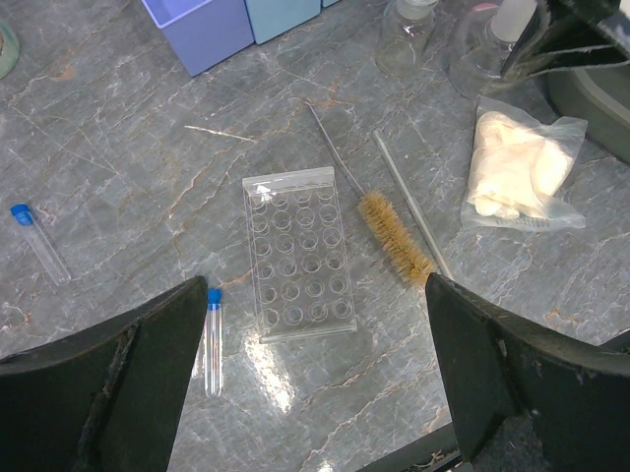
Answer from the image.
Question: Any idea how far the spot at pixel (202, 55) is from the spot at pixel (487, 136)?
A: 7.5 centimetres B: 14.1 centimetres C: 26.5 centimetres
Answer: C

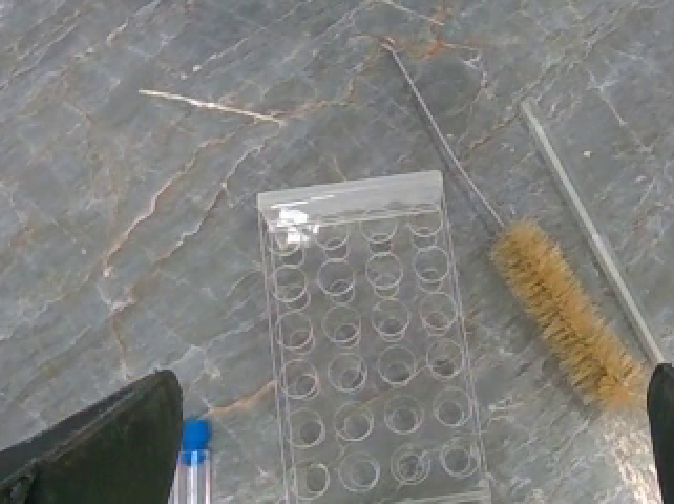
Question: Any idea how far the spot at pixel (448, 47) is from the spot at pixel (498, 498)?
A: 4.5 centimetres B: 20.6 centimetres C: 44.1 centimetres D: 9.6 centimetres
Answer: B

